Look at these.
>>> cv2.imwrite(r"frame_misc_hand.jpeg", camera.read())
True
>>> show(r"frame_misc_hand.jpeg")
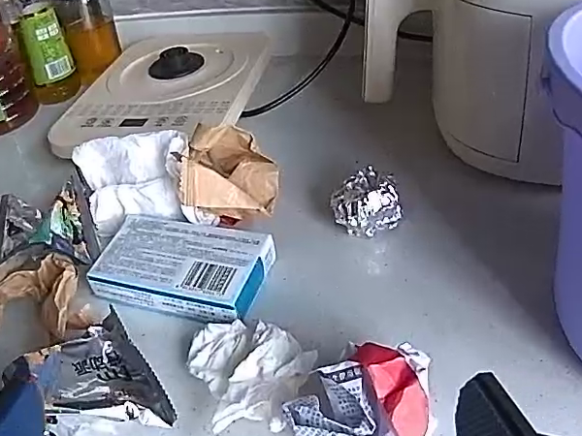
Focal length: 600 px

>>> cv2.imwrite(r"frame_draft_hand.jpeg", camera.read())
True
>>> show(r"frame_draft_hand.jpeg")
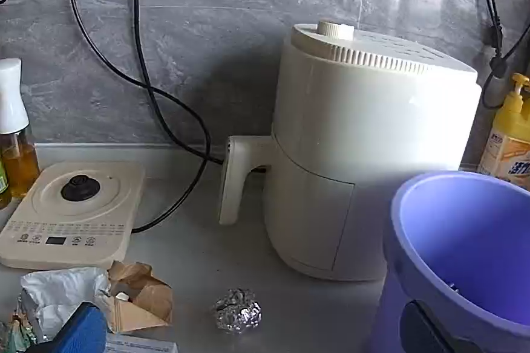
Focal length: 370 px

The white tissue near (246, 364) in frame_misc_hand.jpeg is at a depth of 307 millimetres.
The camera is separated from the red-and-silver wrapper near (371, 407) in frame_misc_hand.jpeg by 245 millimetres.
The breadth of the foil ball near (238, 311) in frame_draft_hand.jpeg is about 43 millimetres.
